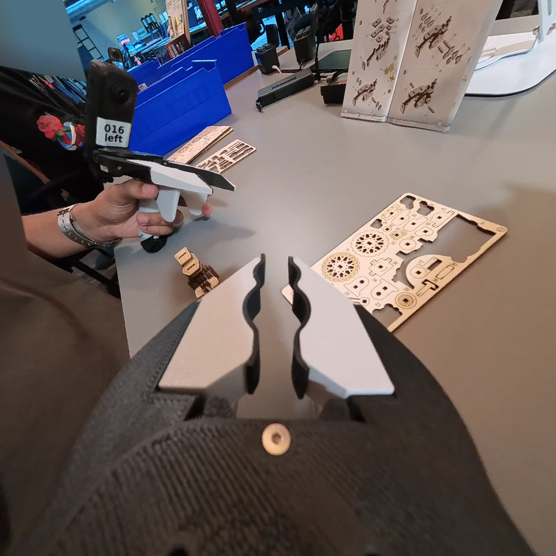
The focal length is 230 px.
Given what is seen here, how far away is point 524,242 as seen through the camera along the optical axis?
0.573 ft

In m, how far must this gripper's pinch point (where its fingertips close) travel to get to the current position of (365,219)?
0.14

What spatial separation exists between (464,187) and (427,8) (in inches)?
8.21

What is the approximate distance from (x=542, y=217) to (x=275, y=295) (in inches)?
8.71

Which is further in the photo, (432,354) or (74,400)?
(74,400)

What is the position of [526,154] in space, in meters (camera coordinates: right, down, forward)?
(0.235, -0.117, 0.221)

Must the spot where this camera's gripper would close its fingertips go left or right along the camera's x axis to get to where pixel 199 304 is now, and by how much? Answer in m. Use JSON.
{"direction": "left", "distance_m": 0.032}

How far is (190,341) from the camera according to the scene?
7.7 cm

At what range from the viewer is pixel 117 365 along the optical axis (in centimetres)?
25.0

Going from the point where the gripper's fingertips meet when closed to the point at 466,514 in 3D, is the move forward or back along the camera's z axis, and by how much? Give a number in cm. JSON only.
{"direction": "back", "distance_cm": 11.2}

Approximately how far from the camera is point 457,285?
0.17 metres

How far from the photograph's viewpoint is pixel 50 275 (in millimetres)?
287

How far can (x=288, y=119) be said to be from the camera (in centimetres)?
45.8

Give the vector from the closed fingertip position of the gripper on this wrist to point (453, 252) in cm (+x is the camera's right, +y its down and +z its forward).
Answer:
(14.2, -0.6, 3.6)

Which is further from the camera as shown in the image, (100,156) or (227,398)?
(100,156)

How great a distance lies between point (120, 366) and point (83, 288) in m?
0.14

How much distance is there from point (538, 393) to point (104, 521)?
0.19 meters

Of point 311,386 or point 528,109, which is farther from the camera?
point 528,109

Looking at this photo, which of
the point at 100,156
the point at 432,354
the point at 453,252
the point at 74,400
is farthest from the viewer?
the point at 100,156

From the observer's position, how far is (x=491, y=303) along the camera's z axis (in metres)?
0.16

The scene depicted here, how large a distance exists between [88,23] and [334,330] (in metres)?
6.94

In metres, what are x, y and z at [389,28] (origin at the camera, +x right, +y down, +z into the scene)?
(0.138, -0.310, 0.290)

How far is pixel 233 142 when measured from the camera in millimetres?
476

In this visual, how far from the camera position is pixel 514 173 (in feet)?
0.70

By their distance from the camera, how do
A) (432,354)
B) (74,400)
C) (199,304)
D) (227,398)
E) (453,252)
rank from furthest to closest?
(74,400) → (453,252) → (432,354) → (199,304) → (227,398)

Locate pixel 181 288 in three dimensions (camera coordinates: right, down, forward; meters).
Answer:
(-0.113, 0.012, 0.274)

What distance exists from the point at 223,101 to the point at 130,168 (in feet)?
1.52
